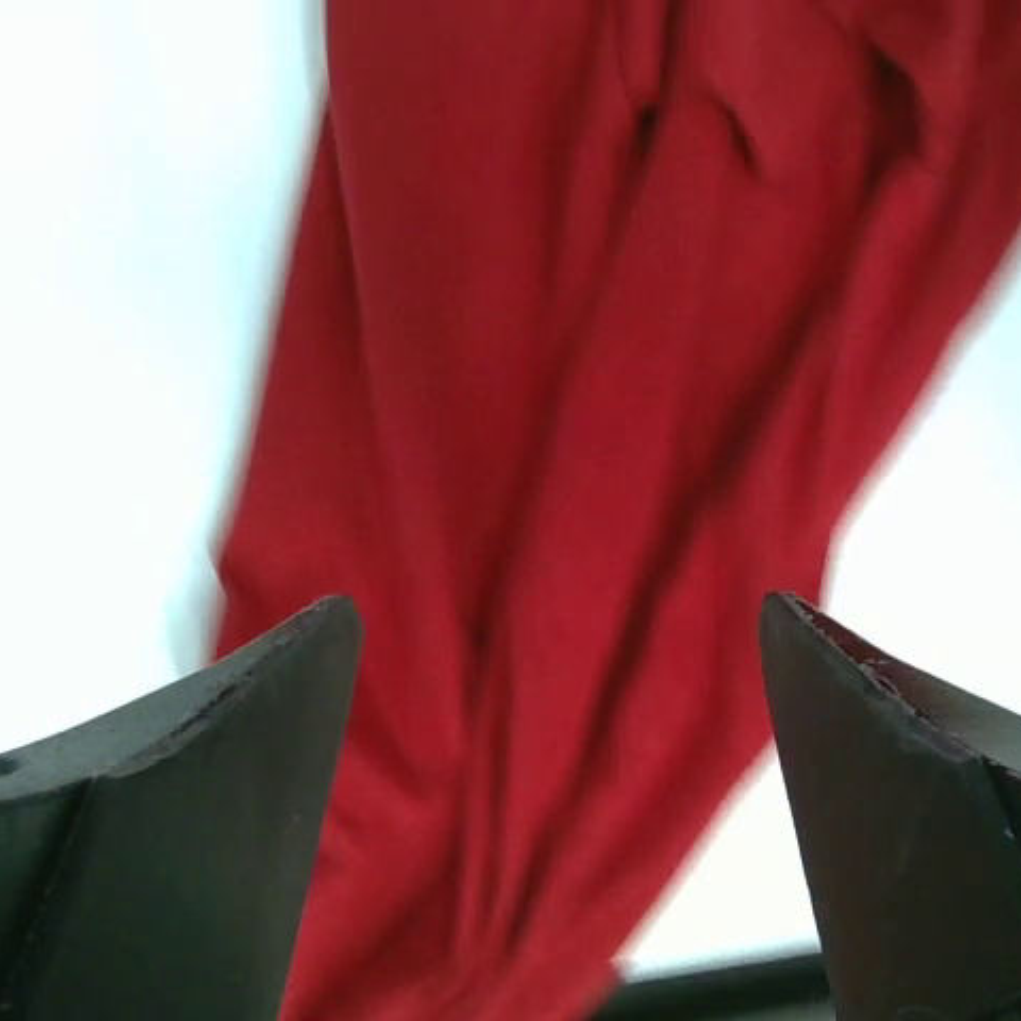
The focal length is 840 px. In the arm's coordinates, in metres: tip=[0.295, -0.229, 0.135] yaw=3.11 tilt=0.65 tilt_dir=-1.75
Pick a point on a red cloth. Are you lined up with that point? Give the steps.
Red cloth: pixel (645, 260)
Going straight down, the gripper lands at: (513, 476)
Offset right in the picture ≈ 0.040 m
Offset up in the picture ≈ 0.065 m
Picture right, in the arm's axes = (cos(yaw), sin(yaw)) = (cos(3.11), sin(3.11)) = (-1.000, 0.032)
Picture up, in the arm's axes = (-sin(yaw), cos(yaw)) = (-0.032, -1.000)
Move = offset right · picture right + offset up · picture up = 0.040 · (-1.000, 0.032) + 0.065 · (-0.032, -1.000) = (-0.042, -0.064) m
Target = tip + move = (0.295, -0.229) + (-0.042, -0.064) = (0.253, -0.293) m
Length of the move = √((-0.042)² + (-0.064)²) = 0.077 m
Lined up (within 0.02 m)? 0.077 ≥ 0.02, so no
